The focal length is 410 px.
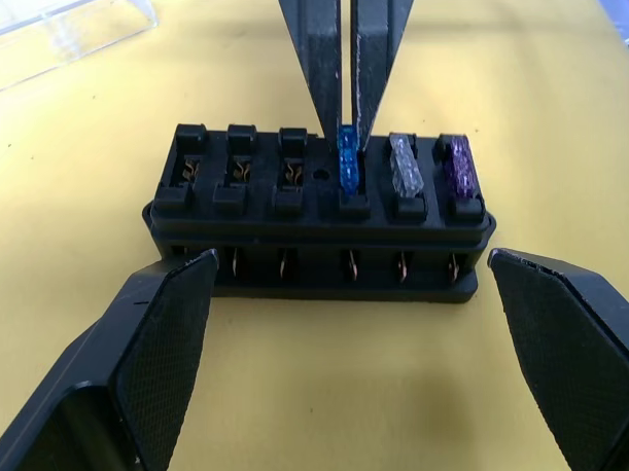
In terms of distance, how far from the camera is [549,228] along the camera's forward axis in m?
0.13

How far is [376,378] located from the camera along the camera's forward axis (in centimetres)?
10.9

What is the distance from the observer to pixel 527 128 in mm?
160

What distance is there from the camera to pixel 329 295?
0.386ft

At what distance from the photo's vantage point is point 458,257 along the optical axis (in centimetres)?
11.3

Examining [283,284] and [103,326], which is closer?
[103,326]

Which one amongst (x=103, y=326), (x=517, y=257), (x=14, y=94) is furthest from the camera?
(x=14, y=94)

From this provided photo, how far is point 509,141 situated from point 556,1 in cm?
12.3

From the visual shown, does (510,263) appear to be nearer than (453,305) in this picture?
Yes

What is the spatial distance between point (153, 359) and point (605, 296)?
7.7 cm

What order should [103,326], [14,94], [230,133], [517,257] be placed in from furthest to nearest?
[14,94] > [230,133] > [517,257] > [103,326]

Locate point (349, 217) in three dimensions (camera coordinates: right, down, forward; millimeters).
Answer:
(9, -5, 104)

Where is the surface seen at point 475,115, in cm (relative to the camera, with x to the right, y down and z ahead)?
(6.6, -4.9, 16.4)

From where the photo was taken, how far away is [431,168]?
11.4cm

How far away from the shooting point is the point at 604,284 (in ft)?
0.23

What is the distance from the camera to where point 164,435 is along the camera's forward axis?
0.222 ft

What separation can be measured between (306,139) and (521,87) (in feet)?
0.39

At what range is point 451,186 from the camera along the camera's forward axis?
0.353ft

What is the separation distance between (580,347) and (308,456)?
6.6cm

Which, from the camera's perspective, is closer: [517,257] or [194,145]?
[517,257]

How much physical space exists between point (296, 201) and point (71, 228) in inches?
3.29

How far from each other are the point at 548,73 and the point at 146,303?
19.6 cm

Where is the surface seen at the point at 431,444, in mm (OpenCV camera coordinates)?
(29, 52, 99)
